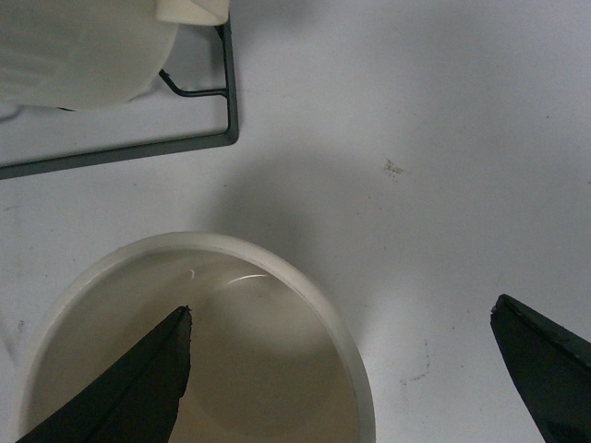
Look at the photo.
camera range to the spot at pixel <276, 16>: 20.1 centimeters
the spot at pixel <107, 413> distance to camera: 6.5 centimeters
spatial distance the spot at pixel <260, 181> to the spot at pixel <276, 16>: 9.4 centimeters
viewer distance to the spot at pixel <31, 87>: 10.0 centimeters
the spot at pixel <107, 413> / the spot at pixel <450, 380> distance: 14.8 centimeters
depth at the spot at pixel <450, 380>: 16.5 centimeters
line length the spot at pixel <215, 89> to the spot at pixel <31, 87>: 10.1 centimeters
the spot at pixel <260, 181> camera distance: 18.8 centimeters
